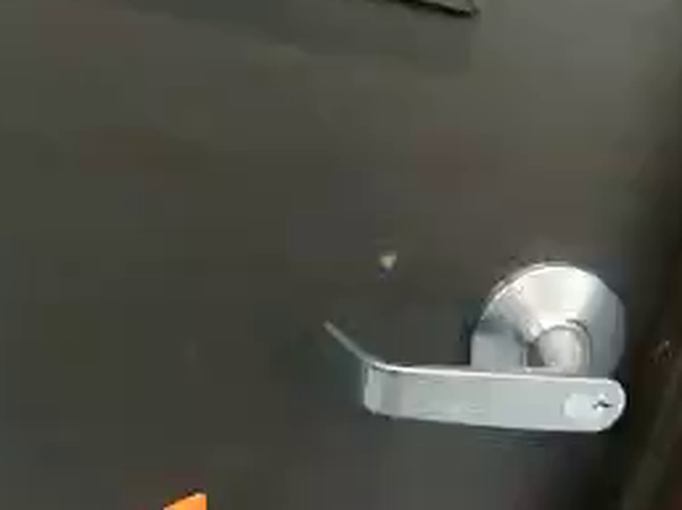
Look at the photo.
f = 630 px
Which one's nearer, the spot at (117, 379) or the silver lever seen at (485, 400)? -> Comparing the spot at (117, 379) and the silver lever seen at (485, 400), the smaller distance from the camera belongs to the silver lever seen at (485, 400).
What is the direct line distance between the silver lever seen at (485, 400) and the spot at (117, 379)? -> The straight-line distance between the silver lever seen at (485, 400) and the spot at (117, 379) is 183mm.
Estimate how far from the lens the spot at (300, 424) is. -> The picture puts the spot at (300, 424) at a depth of 336mm.
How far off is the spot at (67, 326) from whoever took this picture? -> From the lens, the spot at (67, 326) is about 320mm away.
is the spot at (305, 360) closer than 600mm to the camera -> Yes
